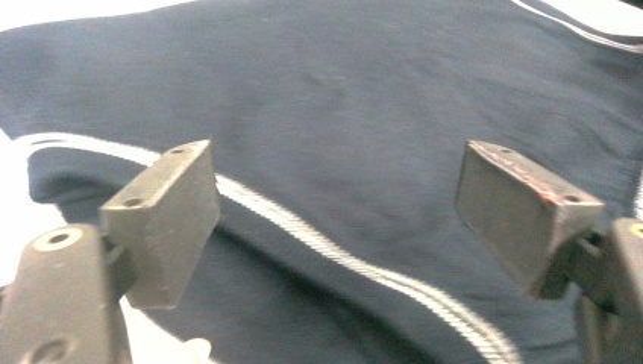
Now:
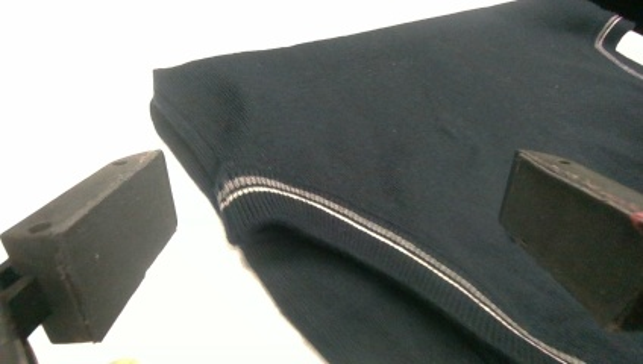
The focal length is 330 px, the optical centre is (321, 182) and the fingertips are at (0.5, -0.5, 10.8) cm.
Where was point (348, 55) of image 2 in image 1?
[213, 15]
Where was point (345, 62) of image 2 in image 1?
[207, 22]
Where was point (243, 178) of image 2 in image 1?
[42, 135]
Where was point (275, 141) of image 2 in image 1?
[102, 102]
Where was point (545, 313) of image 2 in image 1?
[384, 236]
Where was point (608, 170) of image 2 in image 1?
[481, 98]
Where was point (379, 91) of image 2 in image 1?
[244, 47]
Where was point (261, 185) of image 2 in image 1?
[65, 141]
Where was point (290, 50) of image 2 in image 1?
[143, 15]
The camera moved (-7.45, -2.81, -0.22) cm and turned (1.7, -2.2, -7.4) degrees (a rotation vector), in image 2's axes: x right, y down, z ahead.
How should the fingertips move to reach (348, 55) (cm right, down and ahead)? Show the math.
Same point in image 1: (213, 15)
Lens distortion: small
Corrected for the turn = (213, 15) rotated by (-1.7, 2.2, 7.4) degrees = (249, 17)
Disparity in x = 249 − 348 = -99 px
Pixels from centre = 249 − 321 = -72 px
Depth = (focal length × move right − pixels from centre × move ahead) / disparity = (330 × (-7.45) − (-72) × (-0.22)) / (-99) = (-2458.5 − 15.84) / (-99) = -2474.34 / (-99) = 25.0 cm
Right of the camera = (x − centre x) × depth / focal length = (348 − 321) × 25.0 / 330 = 2.0 cm
Down from the camera = (y − centre y) × depth / focal length = (55 − 182) × 25.0 / 330 = -9.6 cm
From the fingertips = (right, down, depth) − fingertips = (2.0, -9.6, 25.0) − (0.5, -0.5, 10.8) = (1.5, -9.1, 14.2) cm
Is that point where the fingertips would close? no
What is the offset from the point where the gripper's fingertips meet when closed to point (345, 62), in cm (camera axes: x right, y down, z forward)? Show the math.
Same point in image 1: (207, 22)
Lens distortion: small
Corrected for the turn = (207, 22) rotated by (-1.7, 2.2, 7.4) degrees = (243, 23)
Disparity in x = 243 − 345 = -102 px
Pixels from centre = 243 − 321 = -78 px
Depth = (focal length × move right − pixels from centre × move ahead) / disparity = (330 × (-7.45) − (-78) × (-0.22)) / (-102) = (-2458.5 − 17.16) / (-102) = -2475.66 / (-102) = 24.3 cm
Right of the camera = (x − centre x) × depth / focal length = (345 − 321) × 24.3 / 330 = 1.8 cm
Down from the camera = (y − centre y) × depth / focal length = (62 − 182) × 24.3 / 330 = -8.8 cm
From the fingertips = (right, down, depth) − fingertips = (1.8, -8.8, 24.3) − (0.5, -0.5, 10.8) = (1.3, -8.3, 13.5) cm
Is that point where the fingertips would close? no
